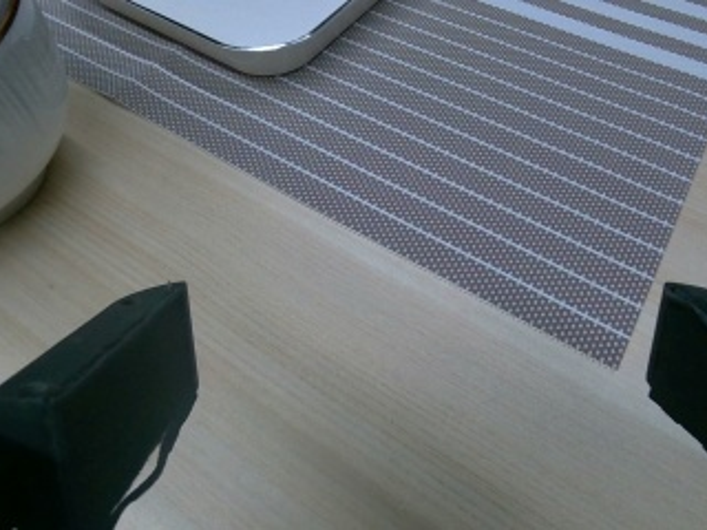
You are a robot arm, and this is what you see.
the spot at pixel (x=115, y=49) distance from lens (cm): 23
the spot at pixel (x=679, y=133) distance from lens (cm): 19
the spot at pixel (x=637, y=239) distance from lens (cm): 17
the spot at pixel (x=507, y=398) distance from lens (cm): 14
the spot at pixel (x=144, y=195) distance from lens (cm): 19
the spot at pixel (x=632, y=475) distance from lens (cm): 13
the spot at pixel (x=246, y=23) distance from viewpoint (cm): 24
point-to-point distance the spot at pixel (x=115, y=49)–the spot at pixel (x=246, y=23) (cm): 6
